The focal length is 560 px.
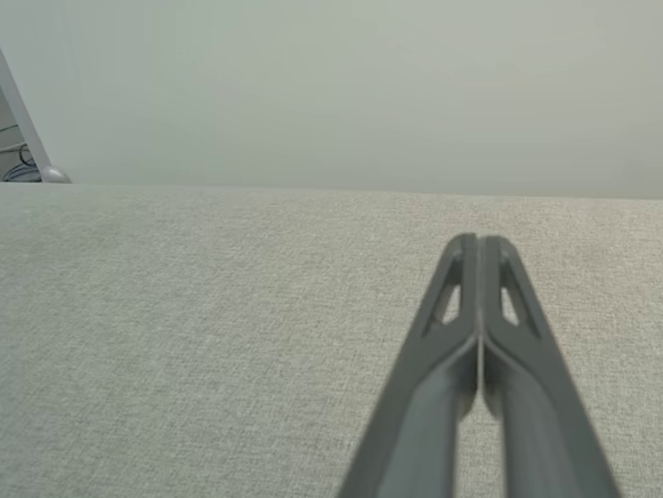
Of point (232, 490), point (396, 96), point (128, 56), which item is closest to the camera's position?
point (232, 490)

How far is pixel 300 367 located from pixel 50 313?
0.564 feet

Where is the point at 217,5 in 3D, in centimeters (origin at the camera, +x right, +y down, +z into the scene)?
(-13.1, -28.2, 66.5)

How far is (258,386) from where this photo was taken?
11.97 inches

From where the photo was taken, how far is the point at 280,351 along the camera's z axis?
322 mm

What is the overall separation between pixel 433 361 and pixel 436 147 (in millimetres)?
620

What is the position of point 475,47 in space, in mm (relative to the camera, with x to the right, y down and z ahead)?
(153, -219, 578)

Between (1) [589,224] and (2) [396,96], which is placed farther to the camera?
(2) [396,96]

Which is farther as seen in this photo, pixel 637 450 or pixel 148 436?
pixel 148 436

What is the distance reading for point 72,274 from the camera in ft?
1.382

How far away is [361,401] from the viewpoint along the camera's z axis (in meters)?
0.284

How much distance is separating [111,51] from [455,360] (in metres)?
0.790

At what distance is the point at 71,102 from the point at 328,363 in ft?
2.245

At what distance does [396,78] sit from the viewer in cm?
63.5

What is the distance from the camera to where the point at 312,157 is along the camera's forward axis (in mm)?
744

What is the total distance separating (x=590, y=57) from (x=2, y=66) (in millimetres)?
769

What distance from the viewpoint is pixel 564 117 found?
58.6 centimetres

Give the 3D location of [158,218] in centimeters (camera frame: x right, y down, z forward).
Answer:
(-13.3, -2.5, 48.1)

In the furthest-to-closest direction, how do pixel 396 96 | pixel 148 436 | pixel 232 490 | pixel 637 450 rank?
pixel 396 96 → pixel 148 436 → pixel 232 490 → pixel 637 450

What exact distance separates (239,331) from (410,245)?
0.413 feet

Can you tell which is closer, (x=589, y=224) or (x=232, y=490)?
(x=232, y=490)

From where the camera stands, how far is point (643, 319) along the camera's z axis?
0.293 m

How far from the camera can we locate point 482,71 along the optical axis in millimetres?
591
